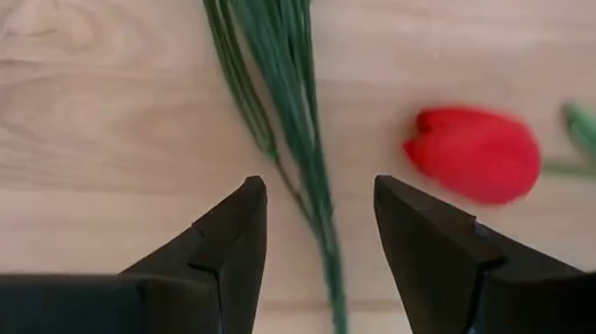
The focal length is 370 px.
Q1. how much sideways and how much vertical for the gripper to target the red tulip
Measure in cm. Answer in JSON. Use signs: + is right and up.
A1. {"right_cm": 5.5, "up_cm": 0.6}

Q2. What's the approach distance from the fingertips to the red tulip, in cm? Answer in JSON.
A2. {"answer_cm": 2.1}

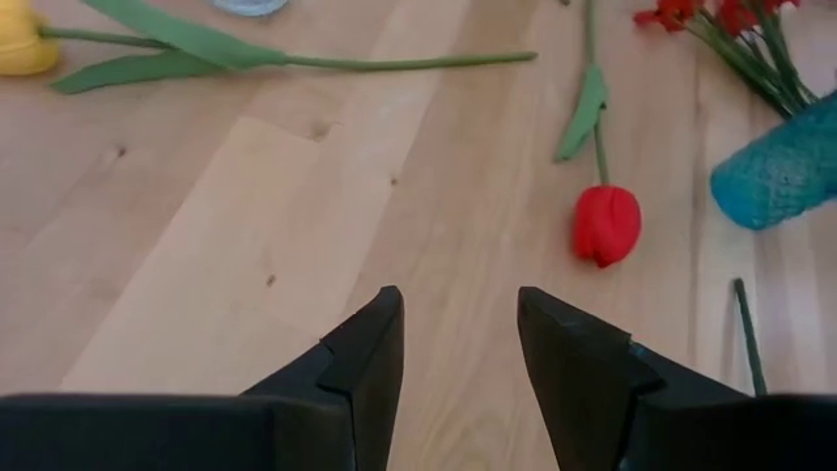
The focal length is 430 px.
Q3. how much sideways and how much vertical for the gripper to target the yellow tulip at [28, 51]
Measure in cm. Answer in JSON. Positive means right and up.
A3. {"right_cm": -20.4, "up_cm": 7.1}

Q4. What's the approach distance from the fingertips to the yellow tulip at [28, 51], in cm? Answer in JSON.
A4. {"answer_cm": 12.8}

